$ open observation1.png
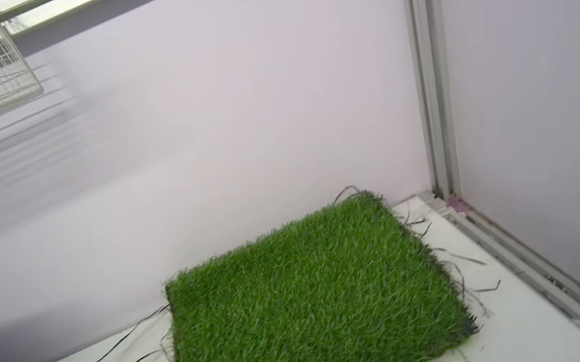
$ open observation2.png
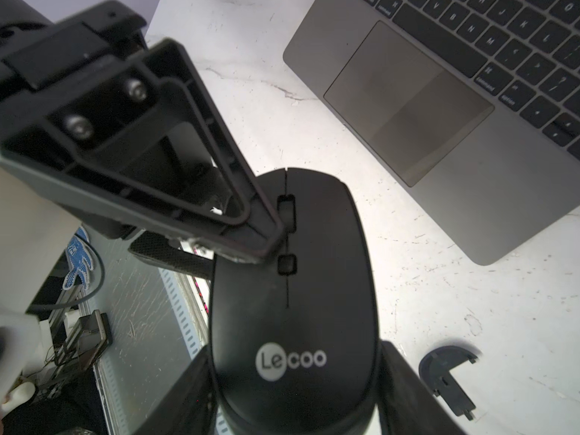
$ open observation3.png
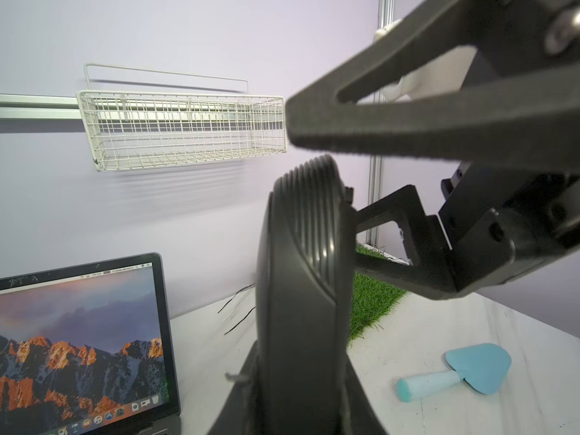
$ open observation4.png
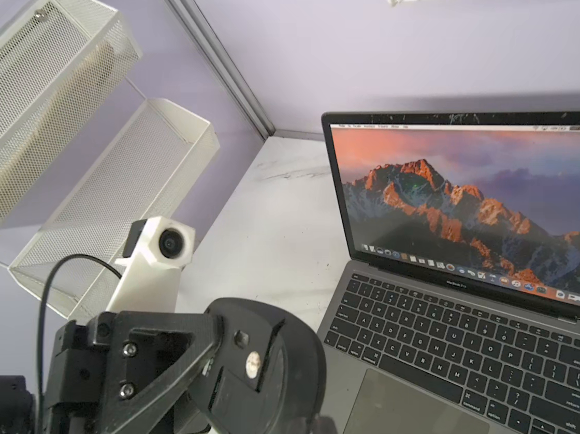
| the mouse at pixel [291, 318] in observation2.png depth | 7.8cm. |
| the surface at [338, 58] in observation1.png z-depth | 46.1cm. |
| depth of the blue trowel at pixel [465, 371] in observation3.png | 36.5cm. |
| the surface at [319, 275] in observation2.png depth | 8.3cm. |
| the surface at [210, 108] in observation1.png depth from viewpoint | 44.6cm. |
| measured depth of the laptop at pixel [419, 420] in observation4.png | 35.7cm. |
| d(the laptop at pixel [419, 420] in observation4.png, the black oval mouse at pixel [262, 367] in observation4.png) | 29.9cm. |
